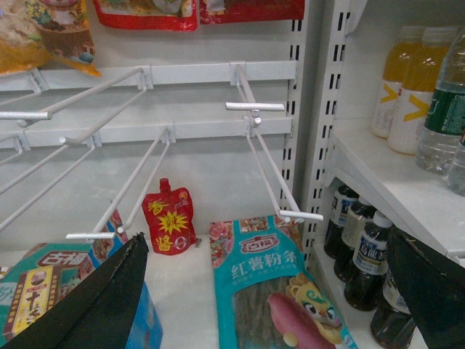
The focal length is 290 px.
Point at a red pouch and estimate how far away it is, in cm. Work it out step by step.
Location: (168, 210)
Opposite edges: (146, 222), (192, 210)
Size in the image = sqrt((192 - 146)^2 + (222 - 210)^2) = 48 px
Physical size ≈ 9.2 cm
Depth = focal length * physical size / size in the image = 290 * 9.2 / 48 = 55.6 cm
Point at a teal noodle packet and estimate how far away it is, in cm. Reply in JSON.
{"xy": [272, 305], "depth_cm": 45.5}
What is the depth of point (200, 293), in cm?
53.2
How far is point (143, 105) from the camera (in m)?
0.510
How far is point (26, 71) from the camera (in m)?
0.445
